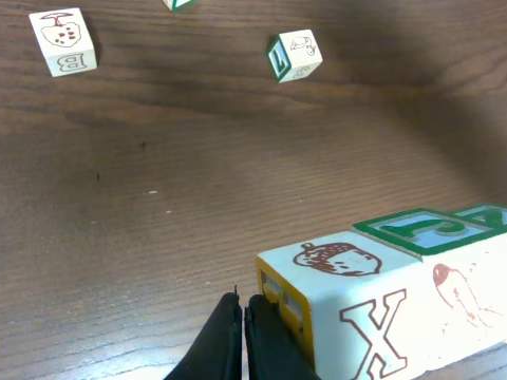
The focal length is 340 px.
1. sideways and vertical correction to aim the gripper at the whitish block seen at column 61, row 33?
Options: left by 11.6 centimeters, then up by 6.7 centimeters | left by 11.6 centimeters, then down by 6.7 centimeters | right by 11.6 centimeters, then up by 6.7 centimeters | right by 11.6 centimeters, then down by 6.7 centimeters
left by 11.6 centimeters, then up by 6.7 centimeters
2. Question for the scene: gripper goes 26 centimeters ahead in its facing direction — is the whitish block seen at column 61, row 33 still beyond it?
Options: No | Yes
No
